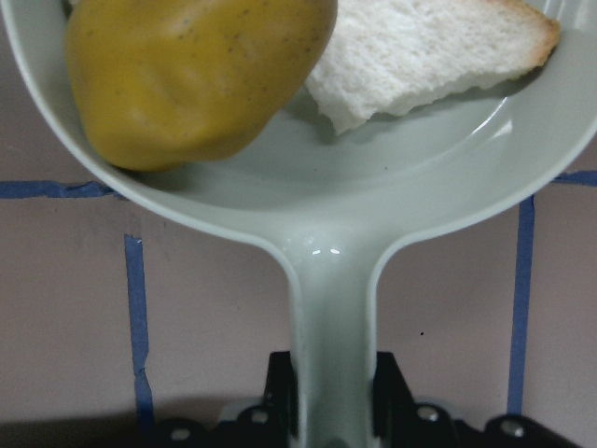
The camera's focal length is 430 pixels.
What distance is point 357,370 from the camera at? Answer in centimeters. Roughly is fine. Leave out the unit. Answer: 15
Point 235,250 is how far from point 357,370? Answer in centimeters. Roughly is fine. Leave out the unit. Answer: 13
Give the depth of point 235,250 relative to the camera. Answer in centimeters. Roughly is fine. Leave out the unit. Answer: 26
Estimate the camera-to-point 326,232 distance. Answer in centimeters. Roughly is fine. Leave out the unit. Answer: 16
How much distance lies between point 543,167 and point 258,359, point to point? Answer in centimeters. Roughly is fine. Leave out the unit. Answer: 19
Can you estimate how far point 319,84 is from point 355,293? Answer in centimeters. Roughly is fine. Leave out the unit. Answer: 10
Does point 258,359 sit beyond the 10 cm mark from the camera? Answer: yes
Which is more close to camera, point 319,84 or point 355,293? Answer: point 355,293
